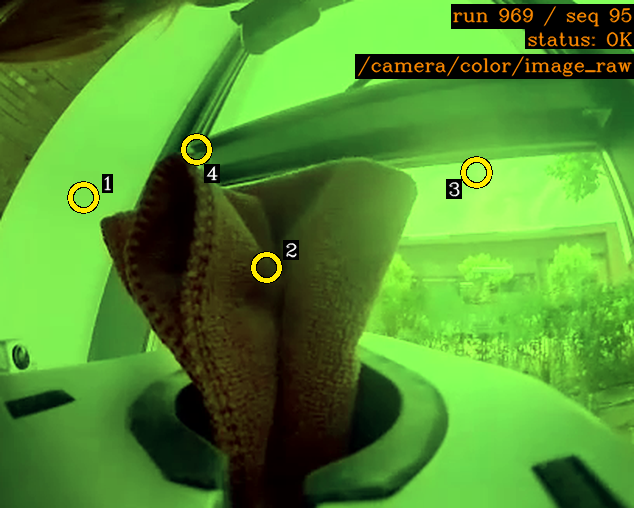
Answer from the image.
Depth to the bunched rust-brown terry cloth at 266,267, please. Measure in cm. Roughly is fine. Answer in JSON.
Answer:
{"result_cm": 6}
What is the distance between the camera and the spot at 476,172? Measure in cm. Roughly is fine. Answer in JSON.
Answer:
{"result_cm": 33}
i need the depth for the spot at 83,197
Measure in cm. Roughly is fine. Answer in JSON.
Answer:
{"result_cm": 34}
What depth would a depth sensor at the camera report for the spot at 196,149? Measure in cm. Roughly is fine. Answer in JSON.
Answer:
{"result_cm": 48}
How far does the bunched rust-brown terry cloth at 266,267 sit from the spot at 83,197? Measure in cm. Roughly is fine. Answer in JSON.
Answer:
{"result_cm": 55}
